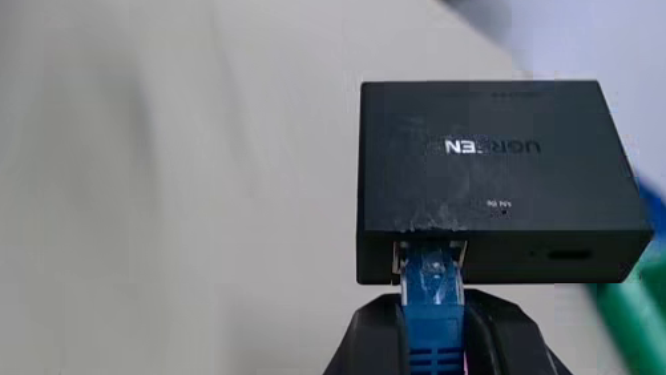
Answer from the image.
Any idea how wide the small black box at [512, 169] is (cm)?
5.3
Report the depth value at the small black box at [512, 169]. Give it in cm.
10.0
